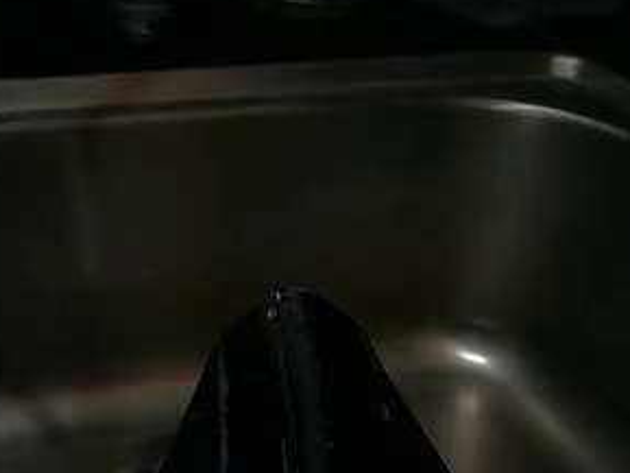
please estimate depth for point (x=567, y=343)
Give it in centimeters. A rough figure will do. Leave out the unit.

55

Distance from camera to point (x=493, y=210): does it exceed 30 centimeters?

Yes

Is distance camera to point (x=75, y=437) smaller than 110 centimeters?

Yes

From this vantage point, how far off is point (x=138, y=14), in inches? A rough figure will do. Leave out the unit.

19

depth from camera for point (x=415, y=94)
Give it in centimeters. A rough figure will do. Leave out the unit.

53

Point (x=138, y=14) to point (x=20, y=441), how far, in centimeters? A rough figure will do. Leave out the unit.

26

